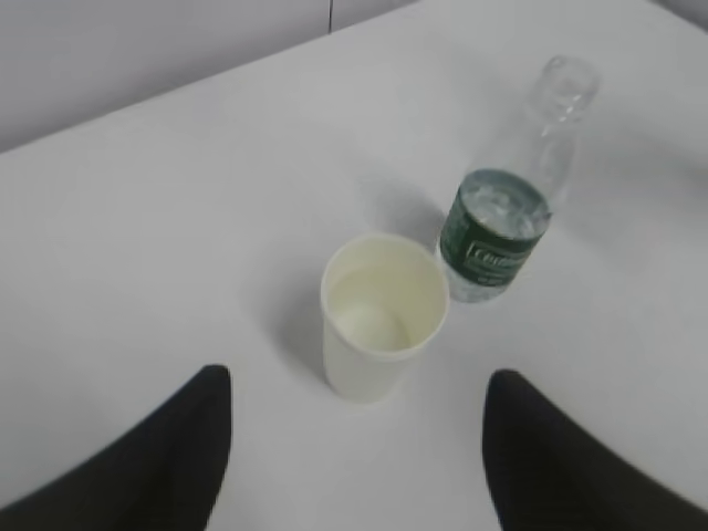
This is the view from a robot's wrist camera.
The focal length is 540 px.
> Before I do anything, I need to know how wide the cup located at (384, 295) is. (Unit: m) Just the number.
0.066
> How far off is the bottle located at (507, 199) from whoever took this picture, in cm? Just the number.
33.3
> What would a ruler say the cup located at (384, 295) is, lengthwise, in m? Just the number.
0.097
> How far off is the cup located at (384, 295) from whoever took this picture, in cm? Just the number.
34.6
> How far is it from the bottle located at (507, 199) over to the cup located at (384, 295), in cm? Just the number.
9.6
